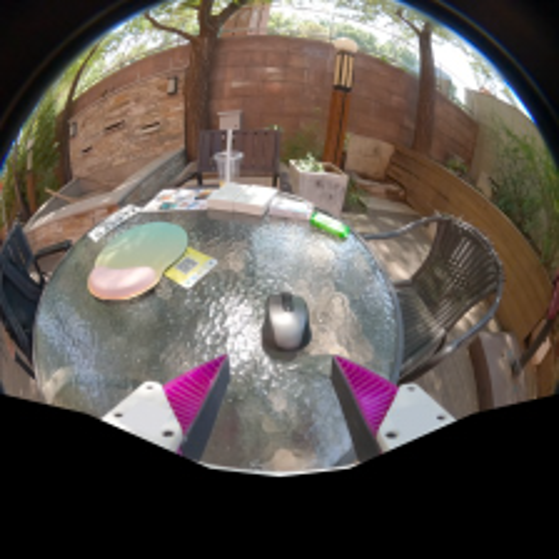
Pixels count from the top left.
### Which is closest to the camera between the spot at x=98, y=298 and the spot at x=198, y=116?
The spot at x=98, y=298 is nearer.

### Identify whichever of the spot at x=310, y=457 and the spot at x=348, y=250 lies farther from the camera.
That would be the spot at x=348, y=250.

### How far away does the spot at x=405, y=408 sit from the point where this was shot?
Estimated at 0.076 meters.

